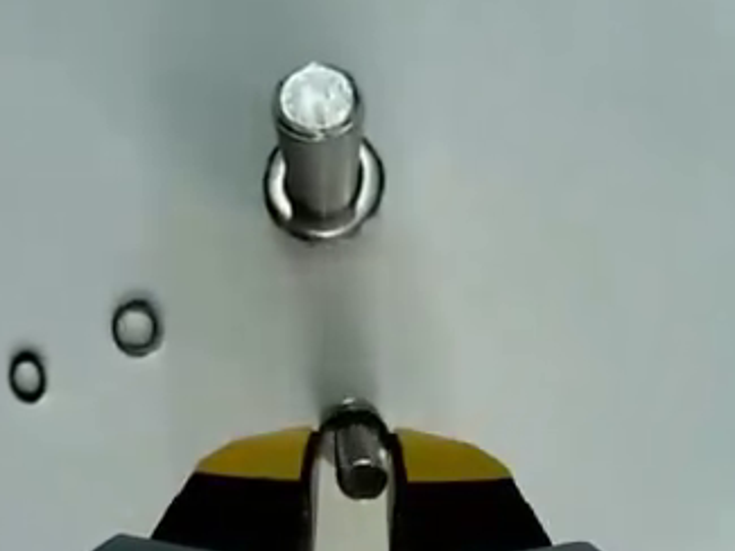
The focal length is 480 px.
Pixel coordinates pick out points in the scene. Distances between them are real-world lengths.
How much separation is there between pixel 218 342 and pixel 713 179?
0.21 m

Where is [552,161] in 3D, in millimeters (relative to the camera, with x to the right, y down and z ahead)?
(68, -40, 163)

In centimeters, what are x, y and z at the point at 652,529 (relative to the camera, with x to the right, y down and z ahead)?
(11.0, 10.1, 14.3)

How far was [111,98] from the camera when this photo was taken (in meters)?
0.15

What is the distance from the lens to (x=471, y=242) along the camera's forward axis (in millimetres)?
155

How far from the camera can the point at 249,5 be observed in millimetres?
165

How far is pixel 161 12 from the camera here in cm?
16.3

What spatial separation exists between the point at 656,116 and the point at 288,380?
0.18 metres

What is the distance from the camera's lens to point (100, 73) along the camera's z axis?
0.513 ft

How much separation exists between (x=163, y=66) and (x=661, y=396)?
0.739ft

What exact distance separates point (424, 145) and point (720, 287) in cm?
13.8

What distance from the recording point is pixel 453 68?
0.545 ft

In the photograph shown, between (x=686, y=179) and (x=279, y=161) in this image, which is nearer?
(x=279, y=161)

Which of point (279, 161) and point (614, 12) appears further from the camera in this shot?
point (614, 12)

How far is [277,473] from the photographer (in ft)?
0.28

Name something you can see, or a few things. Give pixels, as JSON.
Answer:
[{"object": "small bolt", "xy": [358, 439]}]

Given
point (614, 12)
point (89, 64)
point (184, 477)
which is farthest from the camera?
point (614, 12)

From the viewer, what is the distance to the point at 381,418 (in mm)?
142
